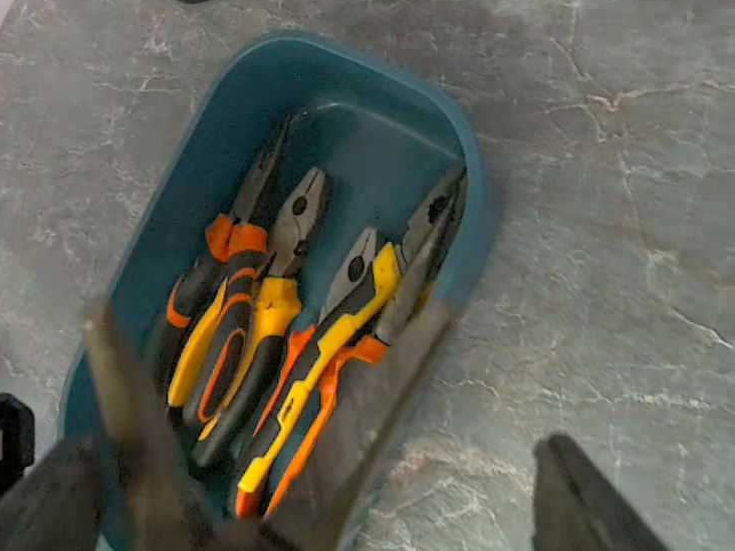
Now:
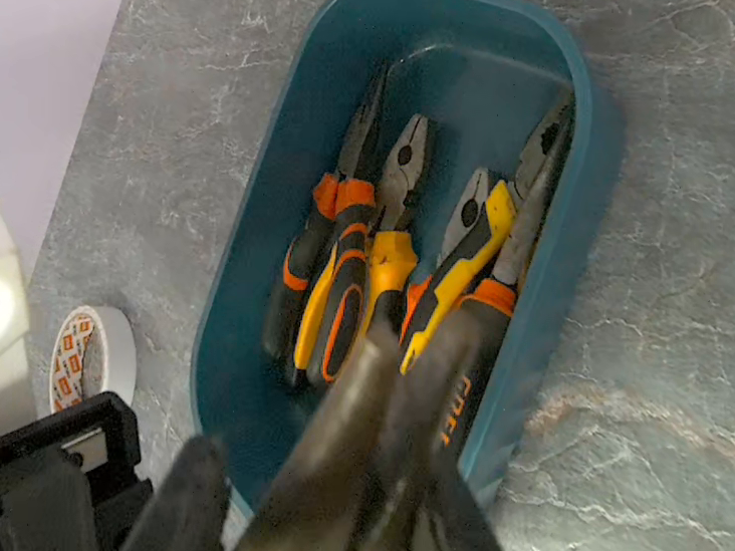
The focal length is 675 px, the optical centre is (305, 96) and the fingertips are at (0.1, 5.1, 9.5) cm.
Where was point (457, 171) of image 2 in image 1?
[346, 225]
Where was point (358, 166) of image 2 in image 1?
[254, 211]
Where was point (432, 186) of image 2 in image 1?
[322, 237]
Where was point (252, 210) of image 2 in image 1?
[144, 242]
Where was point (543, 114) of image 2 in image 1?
[432, 185]
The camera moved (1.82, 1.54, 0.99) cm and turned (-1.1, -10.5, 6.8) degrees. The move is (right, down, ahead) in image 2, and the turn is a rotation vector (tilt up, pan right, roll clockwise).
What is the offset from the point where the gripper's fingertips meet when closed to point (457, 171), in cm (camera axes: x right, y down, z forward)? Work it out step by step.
Same point in image 1: (346, 225)
Lens distortion: small, but non-square pixels can throw off triangulation
Depth by eye ≈ 34.1 cm
Right of the camera ≈ 7.7 cm
Down from the camera ≈ 3.5 cm
From the fingertips = (right, down, depth) - fingertips = (7.7, 3.5, 34.1) - (0.1, 5.1, 9.5) = (7.6, -1.6, 24.6) cm
Would closing now pinch that exact spot? no
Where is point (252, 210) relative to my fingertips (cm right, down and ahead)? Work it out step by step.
Same point in image 1: (144, 242)
Lens distortion: small
Without the rotation = (144, 242) rotated by (1.1, 10.5, -6.8) degrees = (288, 235)
Parallax in x = 288 - 252 = 36 px
Pixels from centre = 288 - 305 = -17 px
Depth = (focal length * move right - pixels from centre * move ahead) / parallax = (675 * 1.82 - (-17) * 0.99) / 36 = (1228.5 - (-16.83)) / 36 = 1245.33 / 36 = 34.6 cm
Right of the camera ≈ -2.7 cm
Down from the camera ≈ 5.4 cm
From the fingertips = (right, down, depth) - fingertips = (-2.7, 5.4, 34.6) - (0.1, 5.1, 9.5) = (-2.8, 0.3, 25.1) cm
Would closing now pinch that exact spot? no
